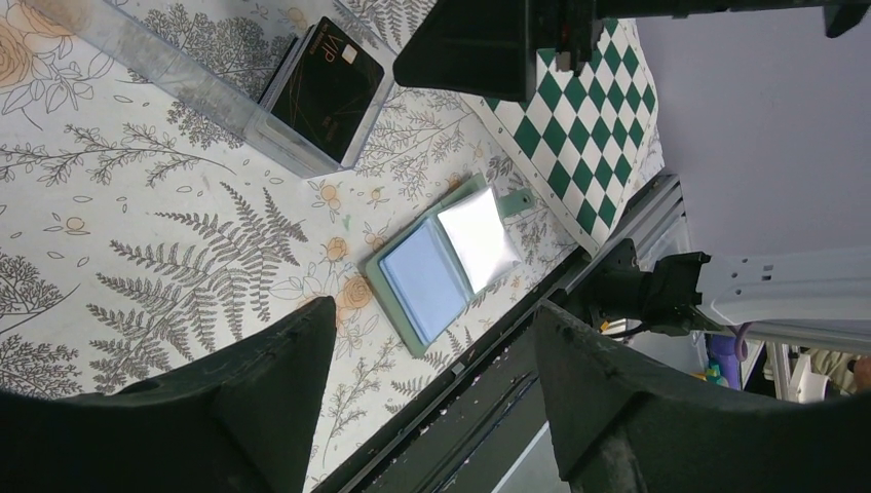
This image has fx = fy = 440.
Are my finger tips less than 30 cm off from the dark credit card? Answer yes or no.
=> yes
